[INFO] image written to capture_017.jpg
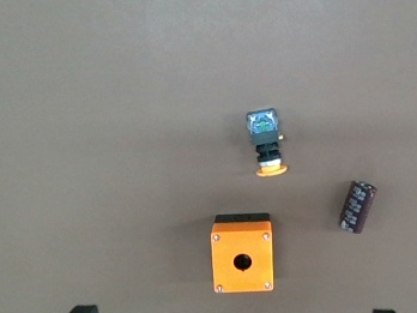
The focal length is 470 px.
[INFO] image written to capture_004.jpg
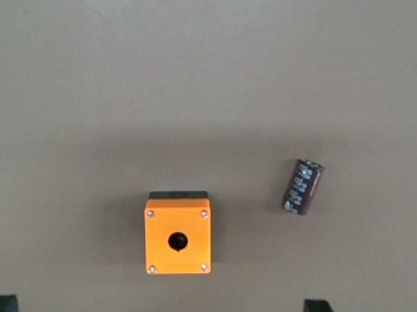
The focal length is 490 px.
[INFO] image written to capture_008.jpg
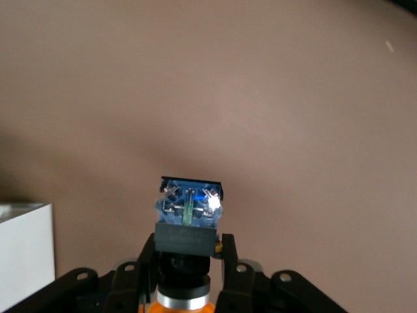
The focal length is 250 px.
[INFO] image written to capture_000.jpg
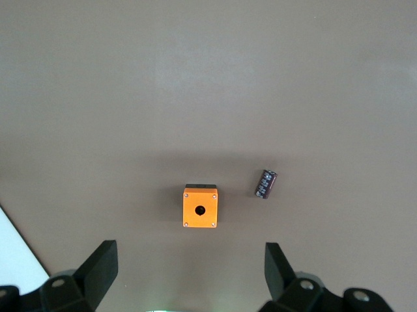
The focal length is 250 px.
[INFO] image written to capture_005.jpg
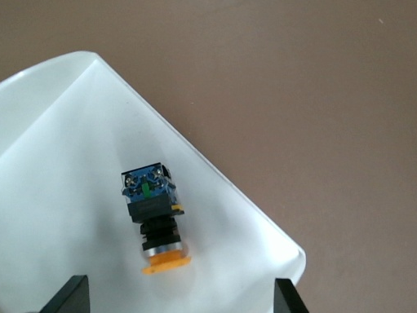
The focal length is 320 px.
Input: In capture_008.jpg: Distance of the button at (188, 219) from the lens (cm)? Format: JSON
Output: {"value_cm": 13}
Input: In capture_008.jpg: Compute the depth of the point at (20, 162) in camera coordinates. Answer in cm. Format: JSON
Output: {"value_cm": 47}
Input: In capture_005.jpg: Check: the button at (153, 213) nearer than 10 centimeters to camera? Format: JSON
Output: {"value": false}
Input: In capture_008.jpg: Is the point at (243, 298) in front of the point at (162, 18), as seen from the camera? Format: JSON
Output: {"value": true}
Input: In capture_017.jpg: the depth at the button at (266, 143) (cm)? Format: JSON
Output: {"value_cm": 55}
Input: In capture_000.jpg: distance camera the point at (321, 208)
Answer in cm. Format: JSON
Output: {"value_cm": 60}
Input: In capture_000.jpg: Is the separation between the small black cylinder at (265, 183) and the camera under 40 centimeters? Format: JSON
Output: {"value": false}
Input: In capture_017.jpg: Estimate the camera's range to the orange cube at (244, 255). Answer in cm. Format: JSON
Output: {"value_cm": 56}
